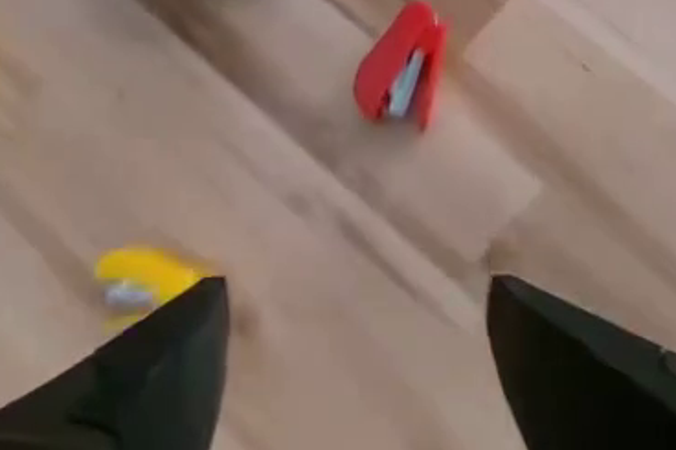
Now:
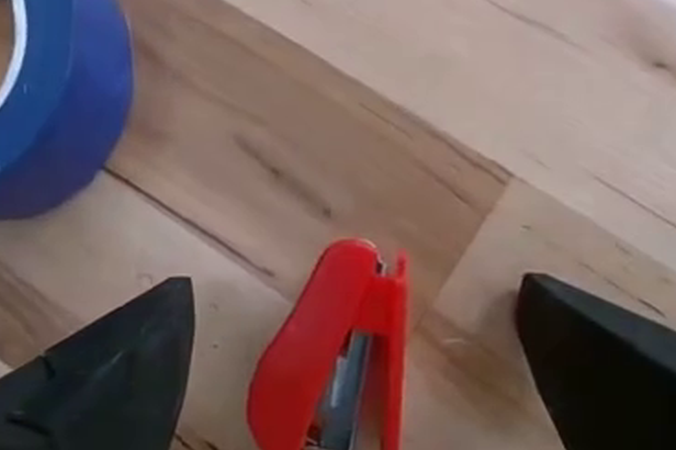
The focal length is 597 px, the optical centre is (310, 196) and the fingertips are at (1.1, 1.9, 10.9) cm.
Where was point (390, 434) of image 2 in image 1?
[425, 107]
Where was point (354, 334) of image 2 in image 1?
[416, 51]
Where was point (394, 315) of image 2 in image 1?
[437, 44]
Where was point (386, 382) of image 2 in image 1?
[427, 82]
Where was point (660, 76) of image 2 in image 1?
out of view
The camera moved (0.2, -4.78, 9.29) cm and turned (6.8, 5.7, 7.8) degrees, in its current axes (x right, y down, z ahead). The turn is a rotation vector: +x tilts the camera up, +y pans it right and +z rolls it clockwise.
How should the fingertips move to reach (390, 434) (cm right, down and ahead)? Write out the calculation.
Same point in image 1: (425, 107)
Lens distortion: small
With the camera's turn undone = (425, 107) rotated by (-6.8, -5.7, -7.8) degrees = (356, 169)
Shift in y = 169 − 434 = -265 px
Pixels from centre = 169 − 196 = -27 px
Depth = (focal length × move down − pixels from centre × move ahead) / shift = (597 × (-4.78) − (-27) × 9.29) / (-265) = (-2853.66 − (-250.83)) / (-265) = -2602.83 / (-265) = 9.8 cm
Right of the camera = (x − centre x) × depth / focal length = (390 − 310) × 9.8 / 597 = 1.3 cm
Down from the camera = (y − centre y) × depth / focal length = (434 − 196) × 9.8 / 597 = 3.9 cm
Offset = (right, down, depth) − fingertips = (1.3, 3.9, 9.8) − (1.1, 1.9, 10.9) = (0.2, 2.0, -1.1) cm
Between the fingers? maybe
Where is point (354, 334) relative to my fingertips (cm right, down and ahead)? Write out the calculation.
Same point in image 1: (416, 51)
Lens distortion: small
With the camera's turn undone = (416, 51) rotated by (-6.8, -5.7, -7.8) degrees = (339, 117)
Shift in y = 117 − 334 = -217 px
Pixels from centre = 117 − 196 = -79 px
Depth = (focal length × move down − pixels from centre × move ahead) / shift = (597 × (-4.78) − (-79) × 9.29) / (-217) = (-2853.66 − (-733.91)) / (-217) = -2119.75 / (-217) = 9.8 cm
Right of the camera = (x − centre x) × depth / focal length = (354 − 310) × 9.8 / 597 = 0.7 cm
Down from the camera = (y − centre y) × depth / focal length = (334 − 196) × 9.8 / 597 = 2.3 cm
Offset = (right, down, depth) − fingertips = (0.7, 2.3, 9.8) − (1.1, 1.9, 10.9) = (-0.4, 0.4, -1.1) cm
Between the fingers? yes
